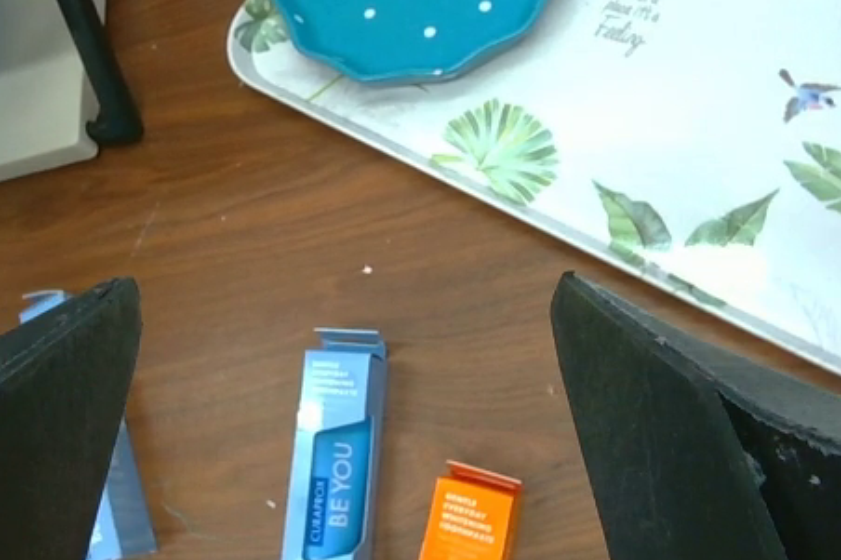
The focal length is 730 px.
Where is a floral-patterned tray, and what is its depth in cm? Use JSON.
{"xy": [709, 114], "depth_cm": 39.2}
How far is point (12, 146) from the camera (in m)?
0.513
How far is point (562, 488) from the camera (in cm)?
35.9
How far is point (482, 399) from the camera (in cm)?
38.5
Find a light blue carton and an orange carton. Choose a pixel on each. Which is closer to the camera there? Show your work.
Light blue carton: at (341, 408), depth ~ 37.2 cm
Orange carton: at (473, 510), depth ~ 33.7 cm
Comparison: 33.7 < 37.2
Closer to the camera: orange carton
